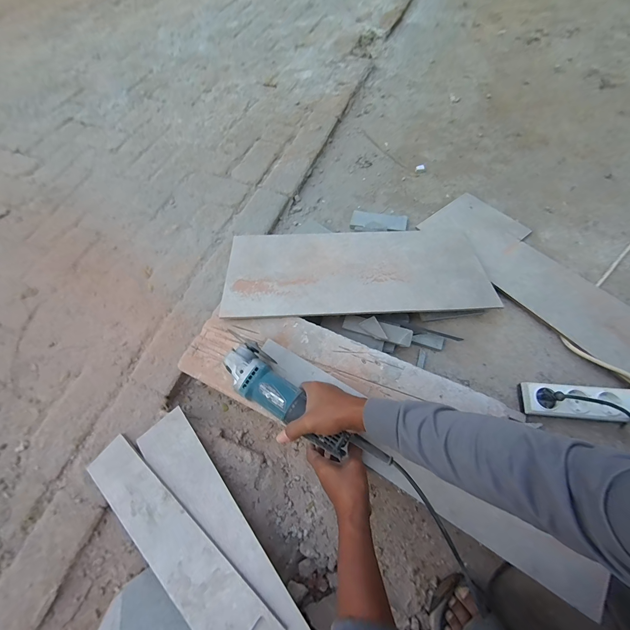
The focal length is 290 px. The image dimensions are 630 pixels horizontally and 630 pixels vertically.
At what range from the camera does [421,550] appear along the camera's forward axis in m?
0.500

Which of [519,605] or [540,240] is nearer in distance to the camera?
[519,605]

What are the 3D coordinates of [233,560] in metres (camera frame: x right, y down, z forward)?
(-0.130, 0.392, 0.461)

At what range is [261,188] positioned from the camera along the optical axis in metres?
0.890

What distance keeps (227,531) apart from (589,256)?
38.55 inches

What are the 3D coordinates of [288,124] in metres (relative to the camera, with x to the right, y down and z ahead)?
(-0.097, -0.687, 1.039)

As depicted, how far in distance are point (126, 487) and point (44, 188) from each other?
972mm

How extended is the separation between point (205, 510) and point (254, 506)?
86 millimetres

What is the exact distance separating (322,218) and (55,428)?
2.685ft

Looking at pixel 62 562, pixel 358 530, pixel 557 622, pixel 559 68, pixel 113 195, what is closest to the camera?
pixel 358 530

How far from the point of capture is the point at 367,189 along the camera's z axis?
91.5 centimetres

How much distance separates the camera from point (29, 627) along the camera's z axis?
476 mm

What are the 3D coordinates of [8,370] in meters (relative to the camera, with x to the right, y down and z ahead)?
(-0.701, 0.127, 0.659)

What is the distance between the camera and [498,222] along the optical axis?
30.38 inches

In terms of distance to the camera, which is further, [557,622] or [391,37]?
[391,37]

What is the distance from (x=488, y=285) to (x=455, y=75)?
111.6 centimetres

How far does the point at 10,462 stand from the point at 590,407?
1.107 meters

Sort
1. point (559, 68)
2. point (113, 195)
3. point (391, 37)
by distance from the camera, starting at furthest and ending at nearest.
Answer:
point (391, 37), point (559, 68), point (113, 195)

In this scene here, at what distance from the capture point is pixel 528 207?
2.629 ft

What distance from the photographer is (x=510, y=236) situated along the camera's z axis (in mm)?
742

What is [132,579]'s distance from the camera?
50.6 centimetres

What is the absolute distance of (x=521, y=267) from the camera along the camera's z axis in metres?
0.690

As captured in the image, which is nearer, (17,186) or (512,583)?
(512,583)
